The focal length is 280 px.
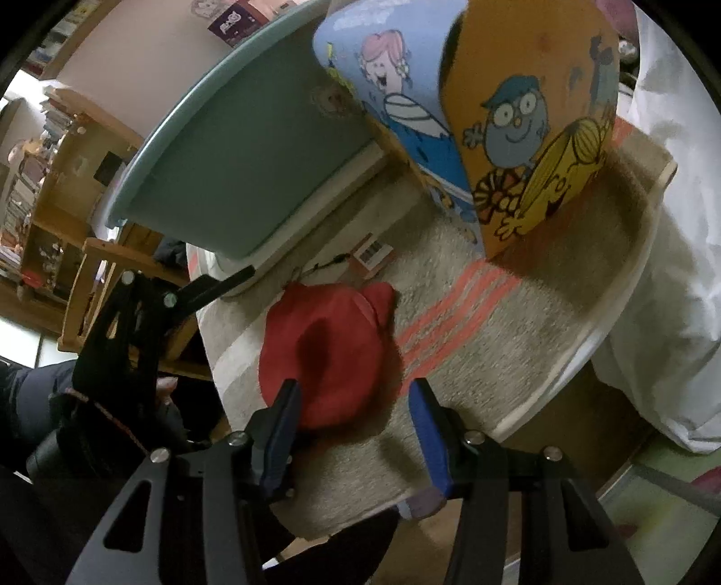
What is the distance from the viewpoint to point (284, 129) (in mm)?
175

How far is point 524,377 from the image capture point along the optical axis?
0.120 metres

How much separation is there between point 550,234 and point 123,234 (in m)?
1.081

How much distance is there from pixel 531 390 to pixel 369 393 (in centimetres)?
8.7

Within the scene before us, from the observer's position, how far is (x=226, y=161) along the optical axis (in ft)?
0.555

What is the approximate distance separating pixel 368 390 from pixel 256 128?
7.70 inches

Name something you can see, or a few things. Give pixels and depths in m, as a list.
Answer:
- teal tub (243, 149): 0.169 m
- cartoon paper box (496, 135): 0.072 m
- small barcode tag (374, 254): 0.188 m

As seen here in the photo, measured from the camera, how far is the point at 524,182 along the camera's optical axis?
0.098 meters

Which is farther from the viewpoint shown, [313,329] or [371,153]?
[371,153]

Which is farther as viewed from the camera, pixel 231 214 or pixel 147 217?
pixel 231 214

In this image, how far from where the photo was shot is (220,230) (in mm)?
217

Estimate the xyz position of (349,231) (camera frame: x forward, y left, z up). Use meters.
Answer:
(0.206, 0.004, 0.061)

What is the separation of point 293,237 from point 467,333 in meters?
0.162

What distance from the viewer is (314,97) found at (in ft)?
0.543

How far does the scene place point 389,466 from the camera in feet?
0.455

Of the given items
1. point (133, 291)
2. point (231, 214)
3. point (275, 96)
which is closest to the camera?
point (133, 291)

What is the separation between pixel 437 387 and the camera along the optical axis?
141 millimetres

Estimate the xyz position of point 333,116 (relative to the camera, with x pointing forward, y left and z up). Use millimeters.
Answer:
(188, 18, 163)
